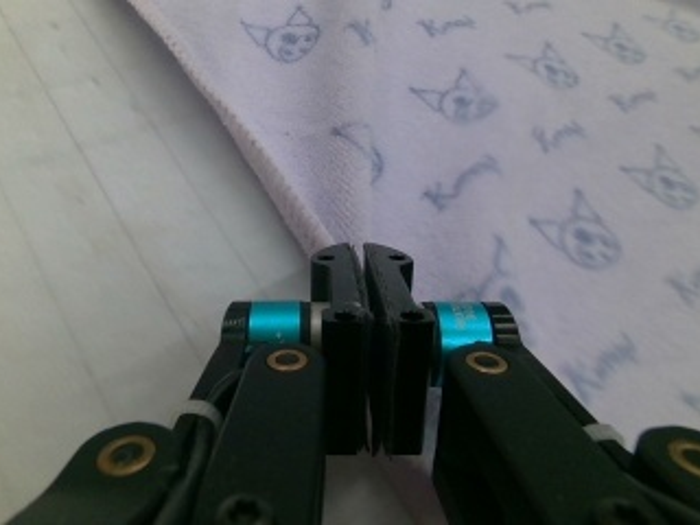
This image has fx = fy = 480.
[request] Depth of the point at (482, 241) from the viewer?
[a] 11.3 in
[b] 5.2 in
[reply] b
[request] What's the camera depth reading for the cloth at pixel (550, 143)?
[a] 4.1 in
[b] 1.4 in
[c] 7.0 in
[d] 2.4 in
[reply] c
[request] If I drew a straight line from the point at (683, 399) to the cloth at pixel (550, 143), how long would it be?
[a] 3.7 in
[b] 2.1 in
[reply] a
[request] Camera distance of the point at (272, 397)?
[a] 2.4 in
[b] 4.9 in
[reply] a
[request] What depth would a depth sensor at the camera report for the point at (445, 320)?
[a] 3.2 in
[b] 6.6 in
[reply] a
